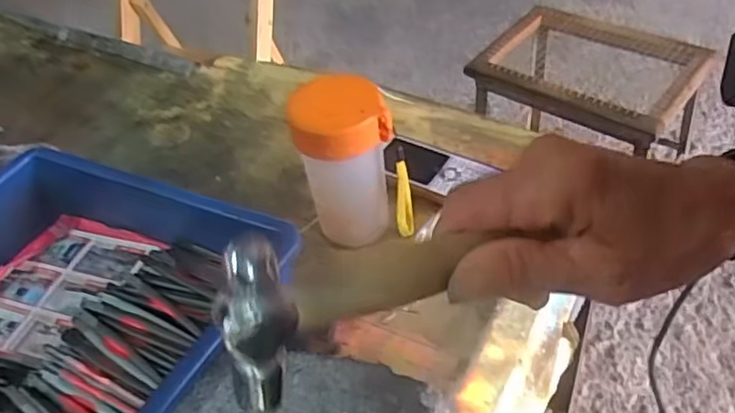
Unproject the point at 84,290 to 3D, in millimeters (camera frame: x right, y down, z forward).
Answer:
(-233, 70, 536)

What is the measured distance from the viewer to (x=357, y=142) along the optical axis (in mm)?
455

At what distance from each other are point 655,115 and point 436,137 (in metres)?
0.497

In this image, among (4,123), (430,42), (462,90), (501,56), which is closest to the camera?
(4,123)

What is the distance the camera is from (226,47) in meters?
2.201

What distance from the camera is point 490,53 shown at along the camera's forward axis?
114.3 centimetres

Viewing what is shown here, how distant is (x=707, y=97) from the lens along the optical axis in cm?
146.3

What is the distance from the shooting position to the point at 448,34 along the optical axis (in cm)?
177.5

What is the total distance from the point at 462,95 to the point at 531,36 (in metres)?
0.393

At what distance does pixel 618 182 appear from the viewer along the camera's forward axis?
220mm

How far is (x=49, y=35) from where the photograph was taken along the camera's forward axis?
0.848 m

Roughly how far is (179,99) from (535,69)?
64.5cm

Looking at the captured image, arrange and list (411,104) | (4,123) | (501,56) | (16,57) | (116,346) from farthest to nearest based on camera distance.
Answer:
1. (501,56)
2. (16,57)
3. (4,123)
4. (411,104)
5. (116,346)

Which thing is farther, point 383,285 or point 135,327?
point 135,327

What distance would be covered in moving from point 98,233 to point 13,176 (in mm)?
82

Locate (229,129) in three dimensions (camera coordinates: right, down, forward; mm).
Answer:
(-143, -80, 675)

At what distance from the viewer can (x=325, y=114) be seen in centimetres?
45.4

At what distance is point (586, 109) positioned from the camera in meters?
1.021

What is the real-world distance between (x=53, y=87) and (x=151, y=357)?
0.462 metres

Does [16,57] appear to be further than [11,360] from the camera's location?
Yes

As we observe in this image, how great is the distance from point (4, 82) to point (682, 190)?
31.31 inches

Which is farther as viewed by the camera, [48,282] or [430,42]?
[430,42]

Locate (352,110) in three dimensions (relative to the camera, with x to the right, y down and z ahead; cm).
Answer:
(-1.0, -6.8, 46.0)
